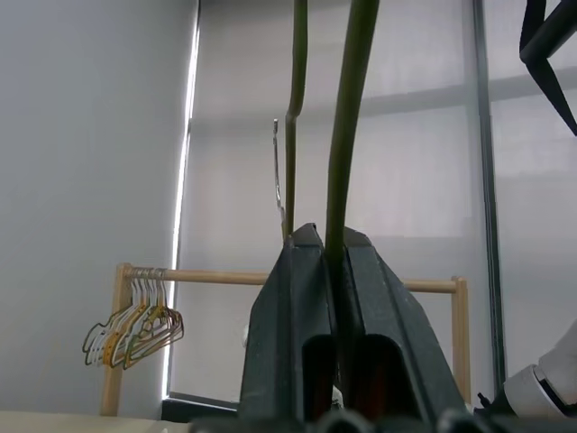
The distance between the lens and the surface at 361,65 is 5.8 cm.
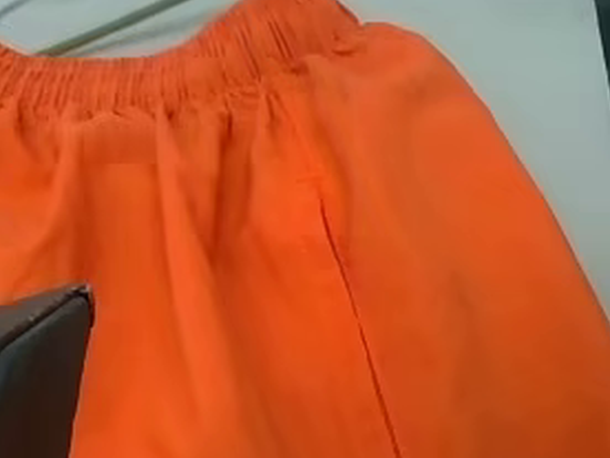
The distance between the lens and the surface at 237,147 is 25.7 cm.
